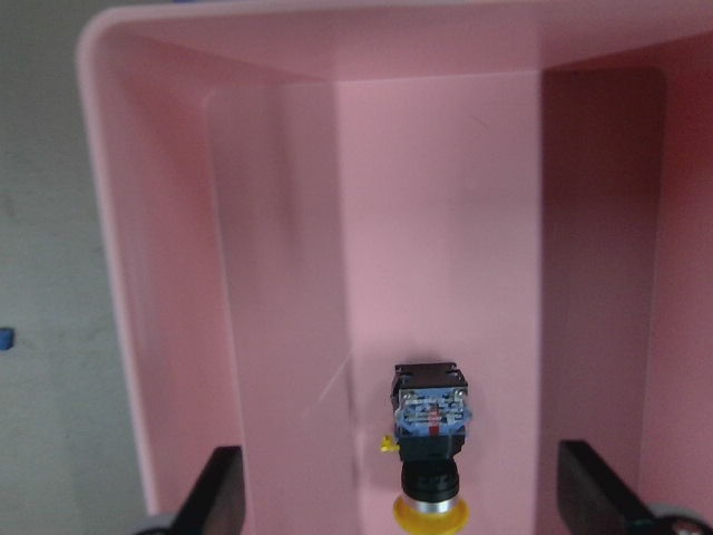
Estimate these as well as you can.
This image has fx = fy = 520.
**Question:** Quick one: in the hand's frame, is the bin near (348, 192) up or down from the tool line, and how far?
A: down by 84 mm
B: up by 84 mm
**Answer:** B

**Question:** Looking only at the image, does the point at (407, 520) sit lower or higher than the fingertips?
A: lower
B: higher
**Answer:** A

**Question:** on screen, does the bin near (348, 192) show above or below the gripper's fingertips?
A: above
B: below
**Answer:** A

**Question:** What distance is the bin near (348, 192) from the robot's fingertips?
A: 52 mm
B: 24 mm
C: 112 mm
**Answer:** C

